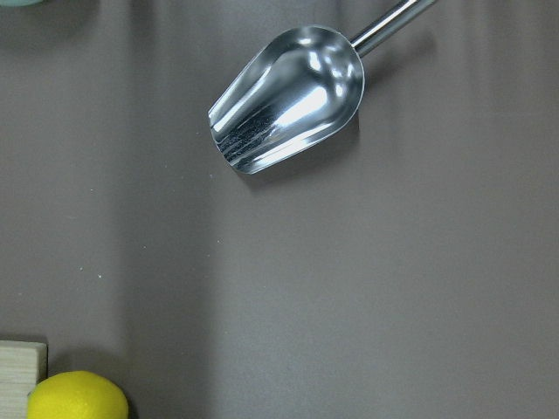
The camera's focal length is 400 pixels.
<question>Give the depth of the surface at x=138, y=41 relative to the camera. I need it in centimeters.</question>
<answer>Estimated at 38.7 centimeters.</answer>
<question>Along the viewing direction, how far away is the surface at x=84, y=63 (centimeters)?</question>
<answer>Approximately 38.8 centimeters.</answer>
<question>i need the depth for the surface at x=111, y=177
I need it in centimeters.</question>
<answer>I'd estimate 38.7 centimeters.</answer>
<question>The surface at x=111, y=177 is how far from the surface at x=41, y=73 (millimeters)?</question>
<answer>Close to 122 millimeters.</answer>
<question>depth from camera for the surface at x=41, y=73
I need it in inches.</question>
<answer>Close to 15.3 inches.</answer>
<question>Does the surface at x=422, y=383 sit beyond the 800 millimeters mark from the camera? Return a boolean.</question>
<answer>false</answer>
